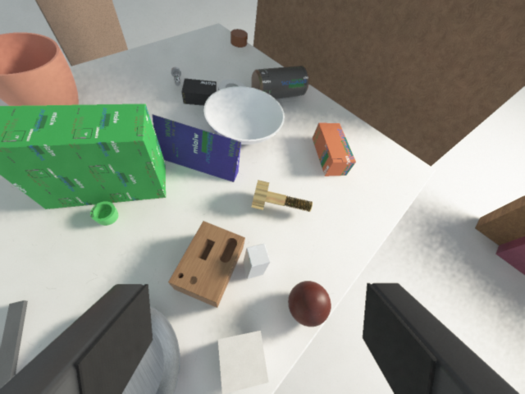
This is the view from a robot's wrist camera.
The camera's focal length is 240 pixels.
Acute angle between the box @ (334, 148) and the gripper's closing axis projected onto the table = 82°
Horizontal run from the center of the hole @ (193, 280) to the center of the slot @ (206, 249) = 4 cm
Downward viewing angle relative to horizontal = 58°
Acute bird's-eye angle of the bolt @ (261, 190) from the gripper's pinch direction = 11°
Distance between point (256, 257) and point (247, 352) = 10 cm
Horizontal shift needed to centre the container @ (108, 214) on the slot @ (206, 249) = 17 cm
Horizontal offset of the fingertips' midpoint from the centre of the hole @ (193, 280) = 8 cm
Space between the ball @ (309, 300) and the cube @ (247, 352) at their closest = 5 cm
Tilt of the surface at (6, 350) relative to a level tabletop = 0°
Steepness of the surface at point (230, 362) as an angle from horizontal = 0°
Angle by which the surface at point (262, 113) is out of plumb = 50°
